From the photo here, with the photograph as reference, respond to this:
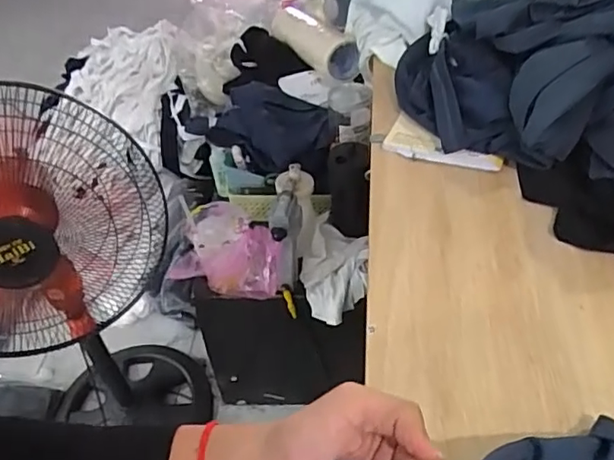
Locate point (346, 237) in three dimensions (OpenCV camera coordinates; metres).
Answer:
(0.082, 0.017, 1.157)

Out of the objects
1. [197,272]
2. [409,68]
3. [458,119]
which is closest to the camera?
[458,119]

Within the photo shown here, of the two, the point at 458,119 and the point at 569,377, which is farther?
the point at 458,119

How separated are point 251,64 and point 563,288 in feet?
3.17

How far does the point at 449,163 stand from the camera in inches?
31.58

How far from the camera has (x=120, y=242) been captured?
1505 millimetres

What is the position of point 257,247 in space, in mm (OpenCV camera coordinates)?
(-91, 33, 1032)

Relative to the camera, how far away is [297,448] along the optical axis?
0.33 meters

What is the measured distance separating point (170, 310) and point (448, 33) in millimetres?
1059

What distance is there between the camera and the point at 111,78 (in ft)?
5.16

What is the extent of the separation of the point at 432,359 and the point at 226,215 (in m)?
0.64

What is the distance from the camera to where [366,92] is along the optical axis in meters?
1.09

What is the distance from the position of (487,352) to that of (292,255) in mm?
517

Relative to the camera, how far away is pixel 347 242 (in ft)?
3.79

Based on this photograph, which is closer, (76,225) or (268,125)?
(268,125)

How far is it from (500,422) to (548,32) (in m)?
0.54

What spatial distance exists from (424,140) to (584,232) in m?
0.26

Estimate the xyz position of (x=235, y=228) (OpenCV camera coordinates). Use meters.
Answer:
(-0.131, -0.004, 1.023)

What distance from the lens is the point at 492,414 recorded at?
0.53 metres

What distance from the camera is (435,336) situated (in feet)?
1.94

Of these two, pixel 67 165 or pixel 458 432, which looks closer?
pixel 458 432

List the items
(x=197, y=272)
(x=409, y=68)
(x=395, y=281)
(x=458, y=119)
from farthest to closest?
(x=197, y=272)
(x=409, y=68)
(x=458, y=119)
(x=395, y=281)

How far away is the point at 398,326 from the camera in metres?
0.60
